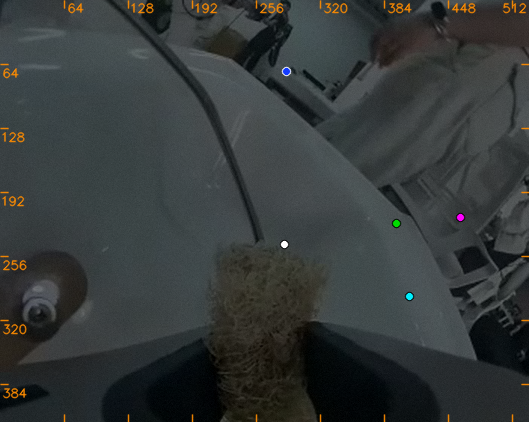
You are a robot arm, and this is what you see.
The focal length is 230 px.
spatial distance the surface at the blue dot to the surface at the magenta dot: 84.5 centimetres
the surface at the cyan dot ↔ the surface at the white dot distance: 14.5 centimetres
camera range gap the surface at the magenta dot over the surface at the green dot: 41.3 centimetres
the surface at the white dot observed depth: 26.7 centimetres
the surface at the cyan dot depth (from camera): 16.7 centimetres
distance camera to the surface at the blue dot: 74.2 centimetres
